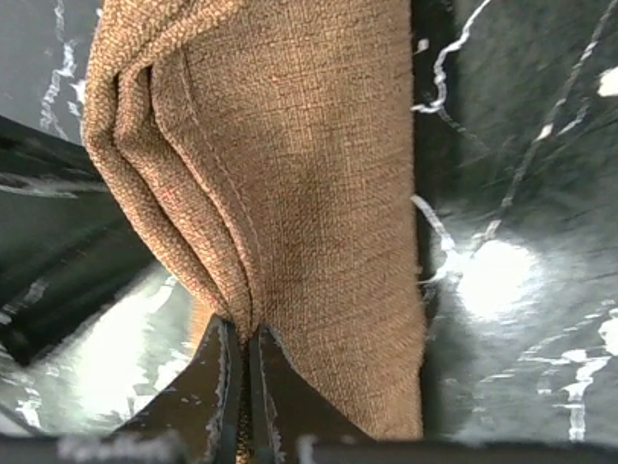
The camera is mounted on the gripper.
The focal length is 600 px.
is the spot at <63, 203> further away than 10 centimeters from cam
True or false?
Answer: true
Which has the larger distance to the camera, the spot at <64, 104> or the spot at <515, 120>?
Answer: The spot at <64, 104> is farther.
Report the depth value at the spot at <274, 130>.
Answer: Estimated at 13.8 centimeters.
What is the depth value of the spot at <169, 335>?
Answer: That's 23.9 centimeters.
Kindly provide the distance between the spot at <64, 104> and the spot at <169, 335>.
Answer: Estimated: 9.9 centimeters.
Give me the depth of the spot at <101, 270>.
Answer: The spot at <101, 270> sits about 17.4 centimeters away.
